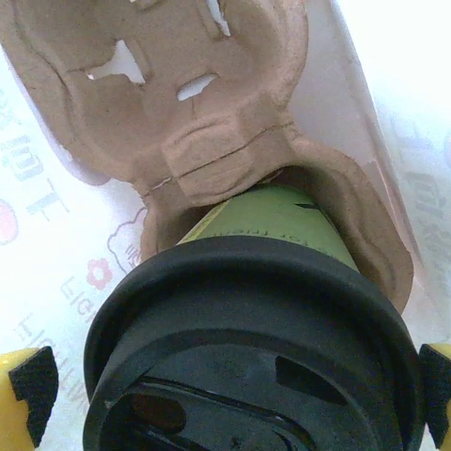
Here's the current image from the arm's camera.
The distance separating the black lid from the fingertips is 2.5 centimeters.
